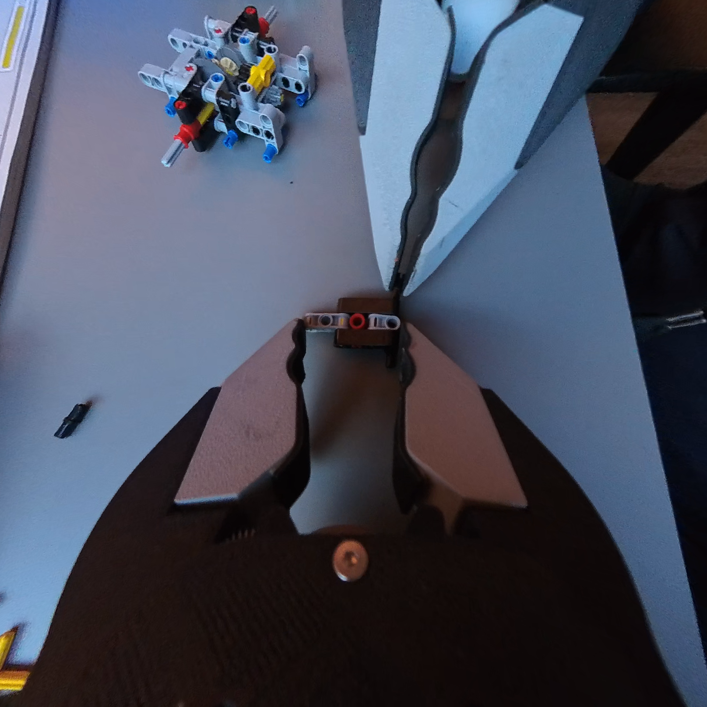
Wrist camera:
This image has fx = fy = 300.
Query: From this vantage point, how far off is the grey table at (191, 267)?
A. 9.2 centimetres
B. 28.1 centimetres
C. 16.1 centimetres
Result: C
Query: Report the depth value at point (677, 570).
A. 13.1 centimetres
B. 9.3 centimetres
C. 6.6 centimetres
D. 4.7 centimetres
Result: A
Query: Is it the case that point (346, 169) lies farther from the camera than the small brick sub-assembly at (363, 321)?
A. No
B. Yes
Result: B
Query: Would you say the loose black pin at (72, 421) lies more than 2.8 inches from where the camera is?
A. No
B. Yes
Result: B
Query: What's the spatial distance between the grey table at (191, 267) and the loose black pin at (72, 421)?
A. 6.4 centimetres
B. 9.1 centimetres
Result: B
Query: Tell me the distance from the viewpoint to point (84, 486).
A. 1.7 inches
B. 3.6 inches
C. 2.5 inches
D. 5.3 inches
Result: D
